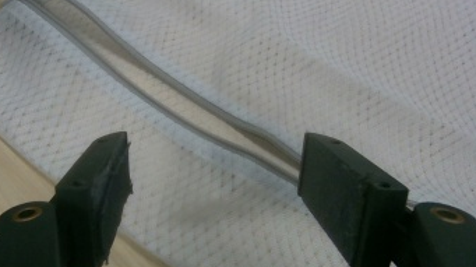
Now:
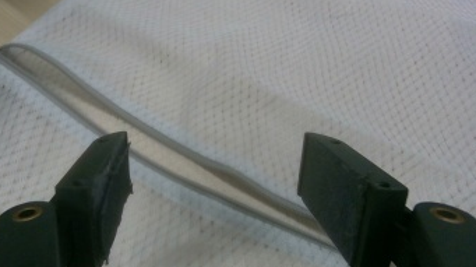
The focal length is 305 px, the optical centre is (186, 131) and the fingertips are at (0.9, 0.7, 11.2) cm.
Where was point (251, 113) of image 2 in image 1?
[286, 76]
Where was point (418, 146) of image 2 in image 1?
[459, 122]
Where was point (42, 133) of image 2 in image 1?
[71, 82]
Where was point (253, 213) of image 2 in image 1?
[286, 176]
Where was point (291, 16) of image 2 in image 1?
out of view
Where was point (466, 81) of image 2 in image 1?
out of view
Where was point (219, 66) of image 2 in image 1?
[256, 26]
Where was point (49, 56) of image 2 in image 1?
[79, 3]
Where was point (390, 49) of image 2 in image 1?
[437, 19]
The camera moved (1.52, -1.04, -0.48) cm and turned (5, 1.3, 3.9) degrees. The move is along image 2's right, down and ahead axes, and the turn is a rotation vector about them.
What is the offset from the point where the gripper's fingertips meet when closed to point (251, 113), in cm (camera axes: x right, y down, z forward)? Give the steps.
Match in image 1: (286, 76)
Lens distortion: small
With the camera's turn undone = (286, 76) rotated by (-5, -1.3, -3.9) degrees = (274, 97)
Parallax in x = 274 - 251 = 23 px
Pixels from centre = 274 - 186 = 88 px
Depth = (focal length * move right - pixels from centre * move ahead) / parallax = (305 * 1.52 - 88 * (-0.48)) / 23 = (463.6 - (-42.24)) / 23 = 505.84 / 23 = 22.0 cm
Right of the camera = (x - centre x) * depth / focal length = (251 - 186) * 22.0 / 305 = 4.7 cm
Down from the camera = (y - centre y) * depth / focal length = (113 - 131) * 22.0 / 305 = -1.3 cm
From the fingertips = (right, down, depth) - fingertips = (4.7, -1.3, 22.0) - (0.9, 0.7, 11.2) = (3.8, -2.0, 10.8) cm
Would the fingertips close on that exact spot? no
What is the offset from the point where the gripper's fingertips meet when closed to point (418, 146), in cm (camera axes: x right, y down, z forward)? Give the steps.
Match in image 1: (459, 122)
Lens distortion: small
With the camera's turn undone = (459, 122) rotated by (-5, -1.3, -3.9) degrees = (446, 131)
Parallax in x = 446 - 418 = 28 px
Pixels from centre = 446 - 186 = 260 px
Depth = (focal length * move right - pixels from centre * move ahead) / parallax = (305 * 1.52 - 260 * (-0.48)) / 28 = (463.6 - (-124.8)) / 28 = 588.4 / 28 = 21.0 cm
Right of the camera: about 16.2 cm
Down from the camera: about 1.0 cm
From the fingertips = (right, down, depth) - fingertips = (16.2, 1.0, 21.0) - (0.9, 0.7, 11.2) = (15.3, 0.3, 9.8) cm
Would the fingertips close on that exact spot? no
